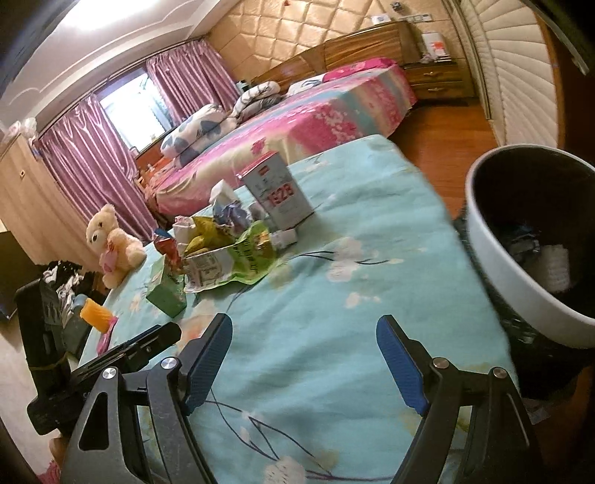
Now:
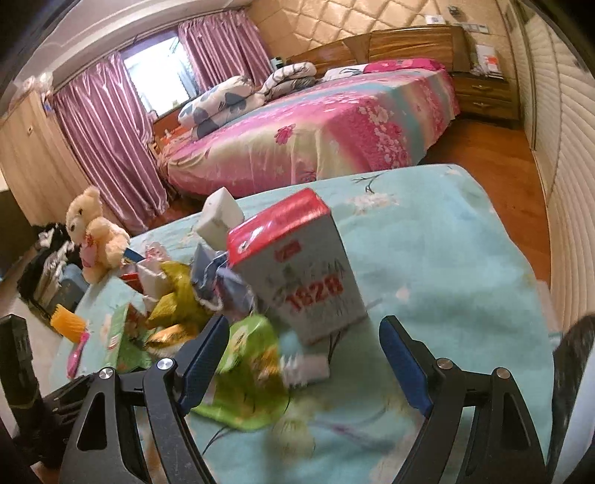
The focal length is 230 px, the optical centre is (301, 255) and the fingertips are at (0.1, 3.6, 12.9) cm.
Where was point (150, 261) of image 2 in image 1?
[181, 222]
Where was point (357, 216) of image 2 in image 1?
[307, 176]
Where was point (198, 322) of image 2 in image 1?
[219, 245]
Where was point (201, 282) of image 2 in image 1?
[220, 215]
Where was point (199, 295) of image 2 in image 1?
[219, 223]
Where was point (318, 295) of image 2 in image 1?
[283, 195]
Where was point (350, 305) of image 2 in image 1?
[301, 203]
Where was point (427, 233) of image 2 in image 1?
[347, 171]
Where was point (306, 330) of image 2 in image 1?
[281, 220]
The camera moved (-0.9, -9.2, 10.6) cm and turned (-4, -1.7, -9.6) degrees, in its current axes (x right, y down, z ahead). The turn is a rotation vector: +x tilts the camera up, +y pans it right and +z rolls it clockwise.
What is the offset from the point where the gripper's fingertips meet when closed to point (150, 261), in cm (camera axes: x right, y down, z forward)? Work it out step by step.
Match in image 1: (181, 222)
Lens distortion: too large to triangulate
Estimated depth ≈ 16.5 cm
Right of the camera ≈ -12.8 cm
Down from the camera ≈ 0.5 cm
From the fingertips = (right, down, depth) − fingertips = (-12.8, 0.5, 16.5) − (0.1, 3.6, 12.9) = (-12.9, -3.1, 3.6) cm
If I closed now, would that point be between the fingertips? no
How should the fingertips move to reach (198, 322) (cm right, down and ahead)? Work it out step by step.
Match in image 1: (219, 245)
Lens distortion: too large to triangulate
Estimated depth ≈ 14.9 cm
Right of the camera ≈ -7.5 cm
Down from the camera ≈ 4.9 cm
From the fingertips = (right, down, depth) − fingertips = (-7.5, 4.9, 14.9) − (0.1, 3.6, 12.9) = (-7.6, 1.3, 2.0) cm
If I closed now, would that point be between the fingertips? no
